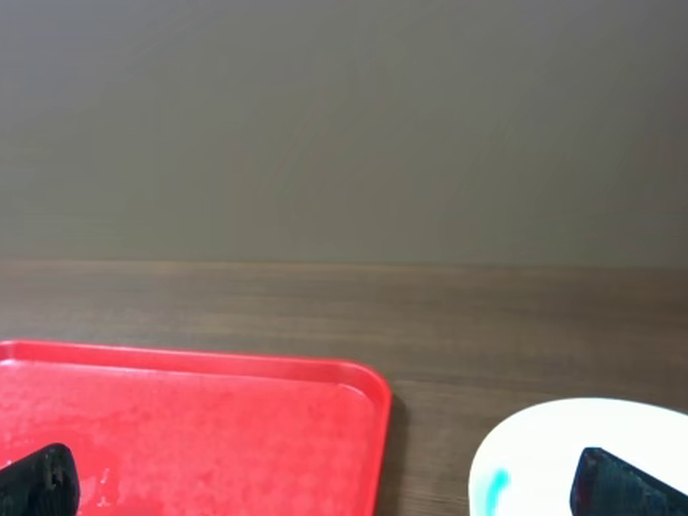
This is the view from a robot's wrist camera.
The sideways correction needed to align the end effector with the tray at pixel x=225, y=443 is seven centimetres to the left.
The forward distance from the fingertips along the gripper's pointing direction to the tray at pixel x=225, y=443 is twenty-one centimetres.
